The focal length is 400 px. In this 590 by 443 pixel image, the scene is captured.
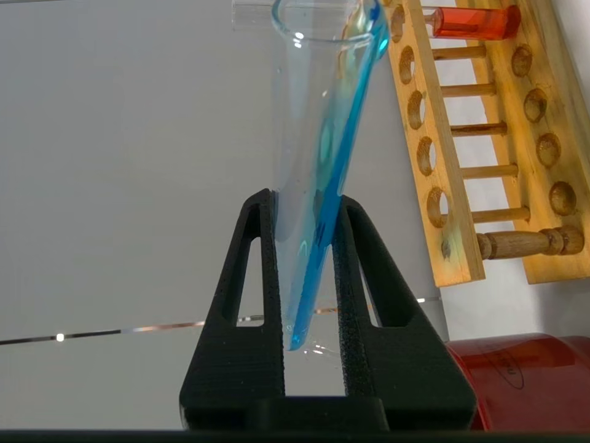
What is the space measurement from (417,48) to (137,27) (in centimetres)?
35.3

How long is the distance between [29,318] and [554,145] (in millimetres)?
464

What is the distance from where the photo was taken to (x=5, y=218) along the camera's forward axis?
1.283ft

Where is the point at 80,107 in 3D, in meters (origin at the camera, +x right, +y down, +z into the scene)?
(-0.238, -0.126, 0.420)

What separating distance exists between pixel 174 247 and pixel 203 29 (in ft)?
0.848

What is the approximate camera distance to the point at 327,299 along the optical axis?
42.1 cm

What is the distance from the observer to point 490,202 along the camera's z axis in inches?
12.73

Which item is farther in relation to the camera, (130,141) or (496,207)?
(130,141)

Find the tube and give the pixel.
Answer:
(320, 122)

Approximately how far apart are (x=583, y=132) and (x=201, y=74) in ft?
1.206

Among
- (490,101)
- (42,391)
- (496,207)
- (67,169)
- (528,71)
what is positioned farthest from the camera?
(67,169)

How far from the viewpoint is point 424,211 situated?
236 mm

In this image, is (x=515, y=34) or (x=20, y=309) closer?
(x=515, y=34)

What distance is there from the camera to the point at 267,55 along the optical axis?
467 millimetres

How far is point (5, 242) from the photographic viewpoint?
0.388 meters

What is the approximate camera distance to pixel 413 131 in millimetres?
241

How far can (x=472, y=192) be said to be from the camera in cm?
34.6

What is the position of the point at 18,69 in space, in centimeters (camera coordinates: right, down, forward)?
(-30.8, -16.9, 41.5)
